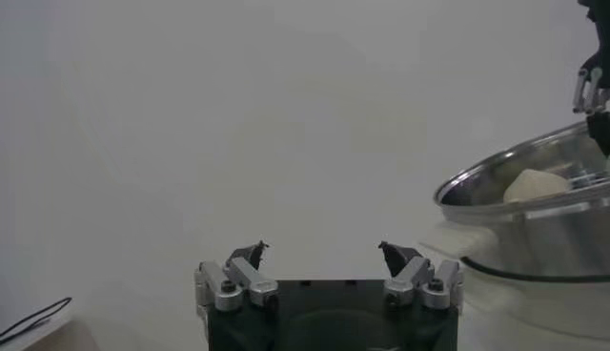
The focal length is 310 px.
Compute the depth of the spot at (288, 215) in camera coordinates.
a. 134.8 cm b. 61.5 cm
b
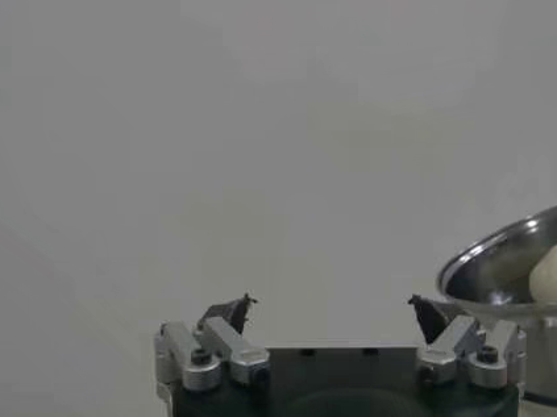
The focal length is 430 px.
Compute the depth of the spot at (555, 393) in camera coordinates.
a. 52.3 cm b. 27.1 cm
b
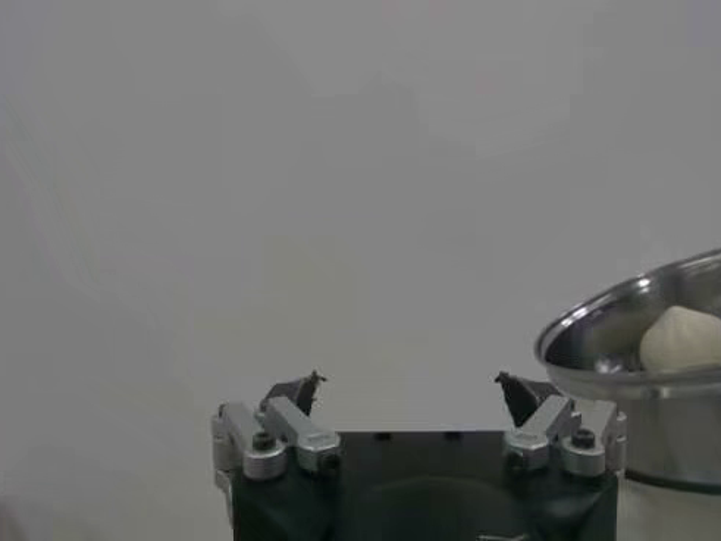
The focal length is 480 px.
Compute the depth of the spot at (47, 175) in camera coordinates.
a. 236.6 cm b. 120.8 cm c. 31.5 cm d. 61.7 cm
d
